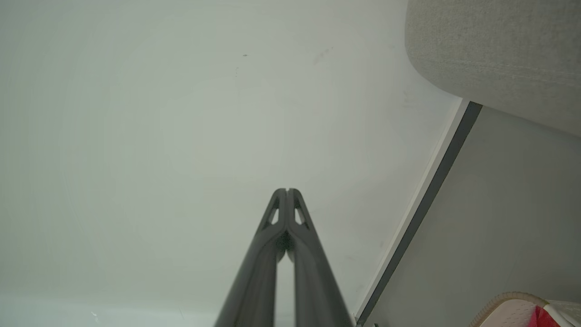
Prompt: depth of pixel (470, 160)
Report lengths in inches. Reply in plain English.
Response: Pixel (470, 160) is at a depth of 22.4 in.

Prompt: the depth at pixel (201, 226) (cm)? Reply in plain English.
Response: Pixel (201, 226) has a depth from the camera of 71.7 cm.

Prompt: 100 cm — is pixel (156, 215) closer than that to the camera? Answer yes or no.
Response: yes

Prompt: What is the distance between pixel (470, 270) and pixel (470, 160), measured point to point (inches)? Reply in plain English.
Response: Straight-line distance, pixel (470, 270) to pixel (470, 160): 11.1 in.

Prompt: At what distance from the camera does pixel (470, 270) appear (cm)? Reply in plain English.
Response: Looking through the camera, pixel (470, 270) is about 53.8 cm away.

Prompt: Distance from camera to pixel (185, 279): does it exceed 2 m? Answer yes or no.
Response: no

